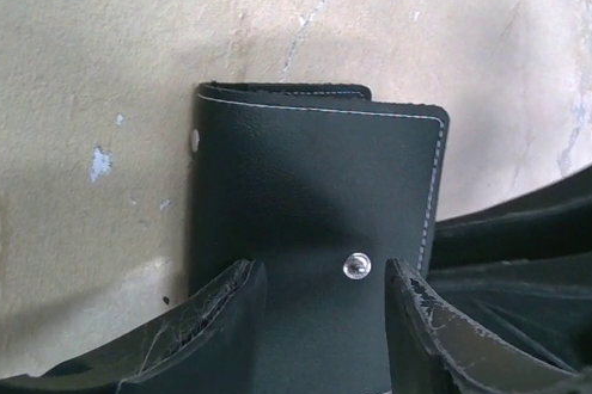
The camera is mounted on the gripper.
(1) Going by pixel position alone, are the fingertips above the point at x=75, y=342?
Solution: Yes.
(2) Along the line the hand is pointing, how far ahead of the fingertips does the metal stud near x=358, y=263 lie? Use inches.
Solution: Roughly 0.4 inches.
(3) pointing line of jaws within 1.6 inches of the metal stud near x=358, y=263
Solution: yes
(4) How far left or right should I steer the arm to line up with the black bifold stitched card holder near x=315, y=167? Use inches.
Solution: 0.1 inches to the left, more or less.
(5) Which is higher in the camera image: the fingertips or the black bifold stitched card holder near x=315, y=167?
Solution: The black bifold stitched card holder near x=315, y=167 is higher in the camera image.
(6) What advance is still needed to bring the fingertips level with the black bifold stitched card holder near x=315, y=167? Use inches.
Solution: The black bifold stitched card holder near x=315, y=167: 1.0 inches.
